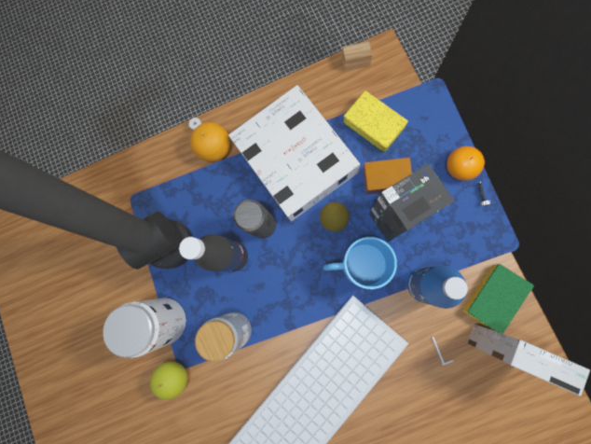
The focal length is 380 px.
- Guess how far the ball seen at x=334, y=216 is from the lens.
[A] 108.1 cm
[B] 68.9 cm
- B
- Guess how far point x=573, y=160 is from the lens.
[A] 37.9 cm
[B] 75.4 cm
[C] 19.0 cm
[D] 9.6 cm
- B
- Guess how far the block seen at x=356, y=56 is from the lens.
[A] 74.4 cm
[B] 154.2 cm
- A
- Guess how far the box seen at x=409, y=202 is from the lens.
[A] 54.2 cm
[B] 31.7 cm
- A
